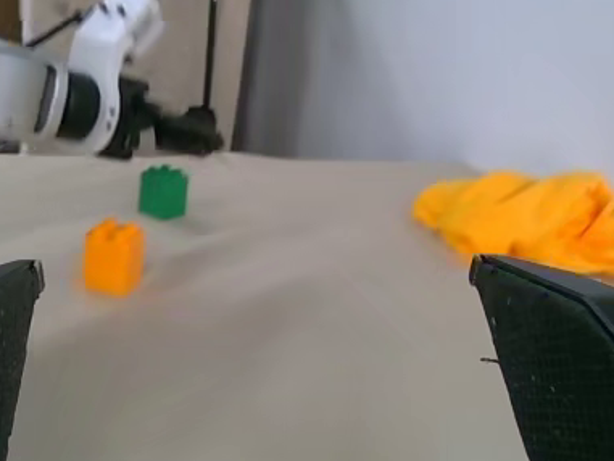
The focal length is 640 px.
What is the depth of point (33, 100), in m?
0.39
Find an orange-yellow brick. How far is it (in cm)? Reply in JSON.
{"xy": [113, 258], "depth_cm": 40.2}
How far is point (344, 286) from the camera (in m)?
0.47
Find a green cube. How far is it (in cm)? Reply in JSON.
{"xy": [163, 182], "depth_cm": 54.6}
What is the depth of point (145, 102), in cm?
47.2
